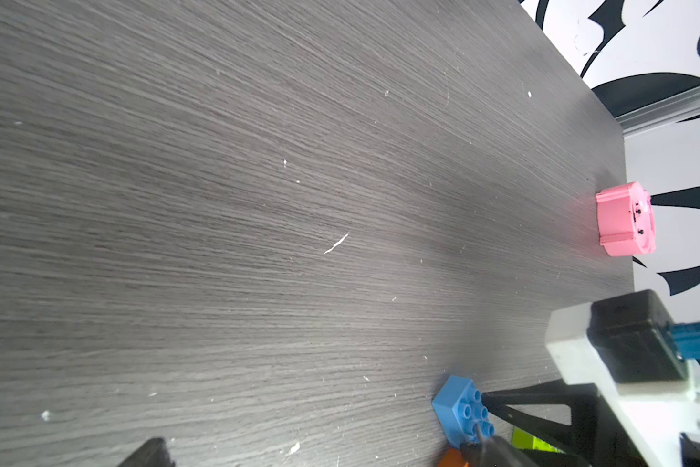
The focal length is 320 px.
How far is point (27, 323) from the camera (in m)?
0.12
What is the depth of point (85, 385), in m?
0.13
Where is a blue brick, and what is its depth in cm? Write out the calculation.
Location: (461, 412)
Edges: (438, 418), (481, 402)
Size in the image = √((481 − 438)² + (418 − 402)²) = 46 px
Physical size ≈ 3.6 cm
Distance = focal length × physical size / size in the image = 320 × 3.6 / 46 = 25.0 cm
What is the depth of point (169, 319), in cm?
14.9
